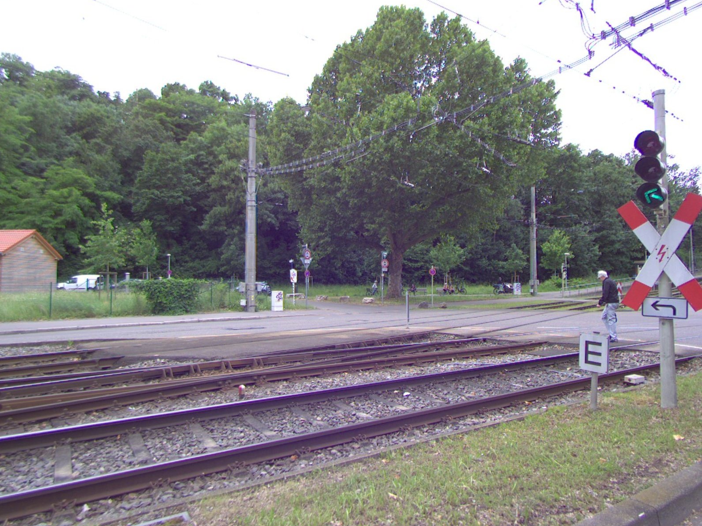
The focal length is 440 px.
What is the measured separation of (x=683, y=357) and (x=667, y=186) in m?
78.6

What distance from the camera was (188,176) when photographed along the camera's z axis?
4877cm

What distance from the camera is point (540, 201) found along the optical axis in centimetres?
6935

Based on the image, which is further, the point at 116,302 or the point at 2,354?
the point at 116,302

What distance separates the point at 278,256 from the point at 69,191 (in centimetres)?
2454

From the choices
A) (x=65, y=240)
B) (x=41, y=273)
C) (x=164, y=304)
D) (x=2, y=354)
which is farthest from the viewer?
(x=65, y=240)

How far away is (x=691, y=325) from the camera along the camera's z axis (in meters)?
15.1

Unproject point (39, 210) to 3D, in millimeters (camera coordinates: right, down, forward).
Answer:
(-34213, -5505, 46065)

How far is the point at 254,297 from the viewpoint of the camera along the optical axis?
26829 mm

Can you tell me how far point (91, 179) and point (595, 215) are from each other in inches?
2582

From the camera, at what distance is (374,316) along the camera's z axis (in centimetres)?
1874

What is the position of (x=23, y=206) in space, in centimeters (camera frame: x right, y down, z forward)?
(-3653, -608, 4666)

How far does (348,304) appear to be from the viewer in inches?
1129

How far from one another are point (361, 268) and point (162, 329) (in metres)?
44.3

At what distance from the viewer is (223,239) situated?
160ft

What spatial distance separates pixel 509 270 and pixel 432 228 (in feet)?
93.9

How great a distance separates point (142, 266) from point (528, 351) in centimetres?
4711

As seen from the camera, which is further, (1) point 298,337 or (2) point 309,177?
(2) point 309,177

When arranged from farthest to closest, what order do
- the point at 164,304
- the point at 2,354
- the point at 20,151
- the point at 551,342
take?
the point at 20,151 > the point at 164,304 > the point at 551,342 > the point at 2,354

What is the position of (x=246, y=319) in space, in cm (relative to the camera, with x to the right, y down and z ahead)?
(-441, 229, 1804)

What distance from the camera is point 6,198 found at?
154 ft

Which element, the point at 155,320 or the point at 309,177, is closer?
the point at 155,320

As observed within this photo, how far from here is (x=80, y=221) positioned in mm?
48139
